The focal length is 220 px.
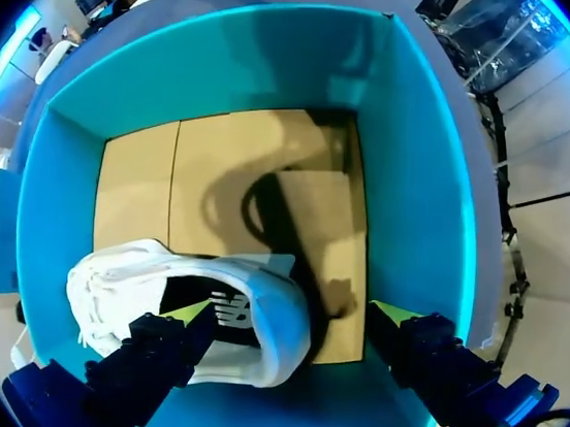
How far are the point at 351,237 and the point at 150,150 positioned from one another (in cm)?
26.4

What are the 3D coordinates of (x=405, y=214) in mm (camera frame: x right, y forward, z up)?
(83, 134, 0)

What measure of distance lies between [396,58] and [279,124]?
0.482 feet

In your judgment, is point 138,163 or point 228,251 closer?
point 228,251

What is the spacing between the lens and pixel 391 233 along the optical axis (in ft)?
0.509

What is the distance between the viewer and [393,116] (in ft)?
0.453

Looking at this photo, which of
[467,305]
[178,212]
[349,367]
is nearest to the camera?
[467,305]

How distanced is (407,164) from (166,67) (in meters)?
0.215

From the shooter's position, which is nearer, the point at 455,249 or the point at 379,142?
the point at 455,249

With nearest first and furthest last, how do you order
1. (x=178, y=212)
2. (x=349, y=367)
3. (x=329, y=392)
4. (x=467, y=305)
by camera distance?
(x=467, y=305)
(x=329, y=392)
(x=349, y=367)
(x=178, y=212)

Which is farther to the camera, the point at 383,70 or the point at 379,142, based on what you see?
the point at 379,142

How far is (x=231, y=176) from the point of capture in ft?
0.735

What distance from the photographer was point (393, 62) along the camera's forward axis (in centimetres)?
11.8

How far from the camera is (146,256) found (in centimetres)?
16.3

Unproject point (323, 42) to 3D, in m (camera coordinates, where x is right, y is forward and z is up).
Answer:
(0.029, 0.132, 0.137)

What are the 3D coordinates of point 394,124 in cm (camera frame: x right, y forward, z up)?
(8.1, 13.8, 6.7)

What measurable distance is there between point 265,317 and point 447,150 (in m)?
0.119

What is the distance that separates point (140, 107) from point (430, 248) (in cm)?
30.4

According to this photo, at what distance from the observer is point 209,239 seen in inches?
8.45

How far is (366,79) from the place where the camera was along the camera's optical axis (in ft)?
0.565

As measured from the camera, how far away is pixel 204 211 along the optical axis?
21.9 centimetres

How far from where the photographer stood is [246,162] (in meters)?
0.226

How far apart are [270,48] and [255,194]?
0.141 m
